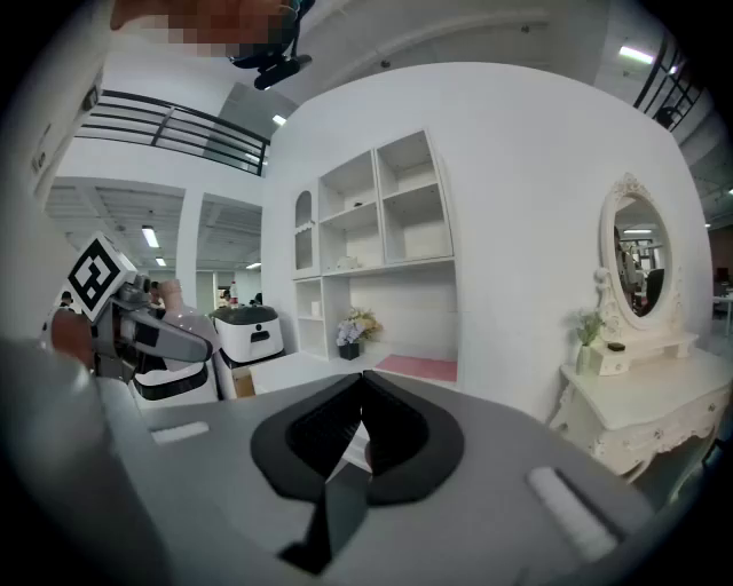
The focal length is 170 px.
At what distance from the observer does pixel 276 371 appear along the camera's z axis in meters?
0.846

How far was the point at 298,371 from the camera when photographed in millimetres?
846
